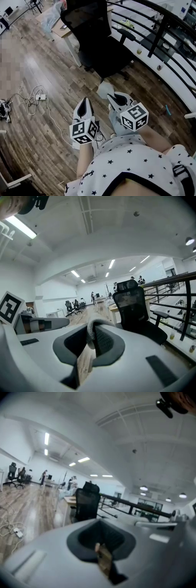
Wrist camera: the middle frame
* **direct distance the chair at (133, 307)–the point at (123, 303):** 16.0 cm
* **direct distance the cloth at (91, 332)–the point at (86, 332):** 1.0 cm
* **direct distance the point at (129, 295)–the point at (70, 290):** 490.5 cm
